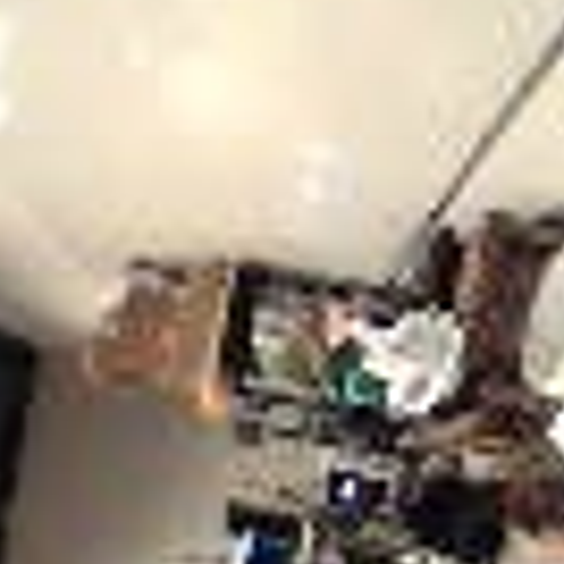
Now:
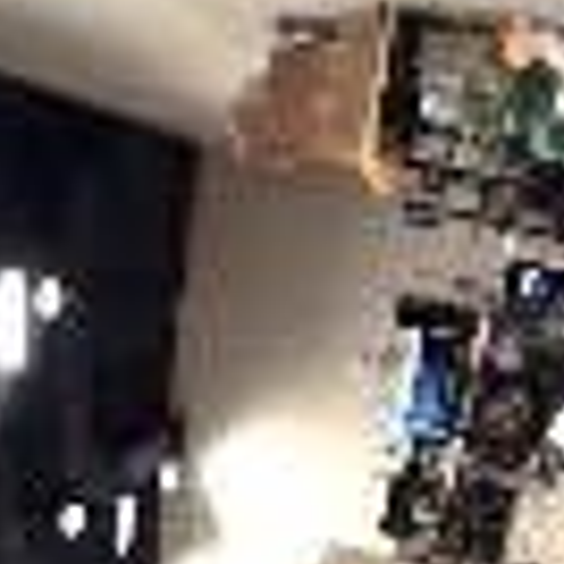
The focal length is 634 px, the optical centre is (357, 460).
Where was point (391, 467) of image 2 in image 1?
out of view
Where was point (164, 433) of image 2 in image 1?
out of view
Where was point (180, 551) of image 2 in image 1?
out of view
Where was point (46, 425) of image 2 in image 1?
out of view
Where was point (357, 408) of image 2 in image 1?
out of view
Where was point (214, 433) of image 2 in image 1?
out of view
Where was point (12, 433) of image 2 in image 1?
out of view
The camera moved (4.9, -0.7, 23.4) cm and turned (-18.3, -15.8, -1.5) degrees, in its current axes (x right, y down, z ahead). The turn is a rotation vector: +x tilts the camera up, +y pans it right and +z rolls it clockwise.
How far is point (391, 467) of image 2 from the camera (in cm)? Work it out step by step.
Same point in image 1: out of view, so can't triangulate
Depth by eye ≈ 557.2 cm
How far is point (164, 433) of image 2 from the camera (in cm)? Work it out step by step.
Same point in image 1: out of view, so can't triangulate
Depth by eye ≈ 597.0 cm
